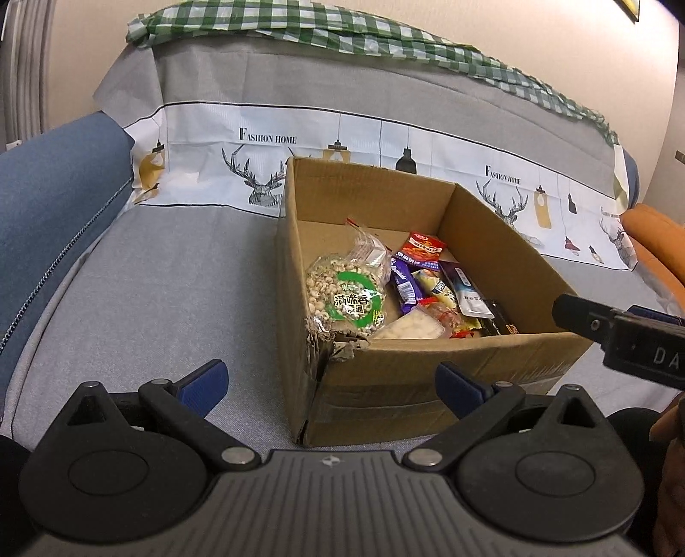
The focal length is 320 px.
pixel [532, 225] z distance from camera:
0.754 m
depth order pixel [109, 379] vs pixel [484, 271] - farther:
pixel [484, 271]
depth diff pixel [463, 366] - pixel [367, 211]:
-0.304 m
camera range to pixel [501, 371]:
0.213 m
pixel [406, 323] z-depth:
0.292 m
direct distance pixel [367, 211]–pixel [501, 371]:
0.347 m
